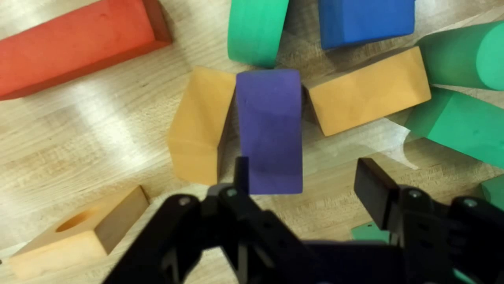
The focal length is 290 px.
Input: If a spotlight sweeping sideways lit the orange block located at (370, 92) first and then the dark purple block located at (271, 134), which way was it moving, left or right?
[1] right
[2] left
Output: [2] left
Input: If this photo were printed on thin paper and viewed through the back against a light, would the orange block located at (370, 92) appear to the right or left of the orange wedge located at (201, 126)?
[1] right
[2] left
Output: [2] left
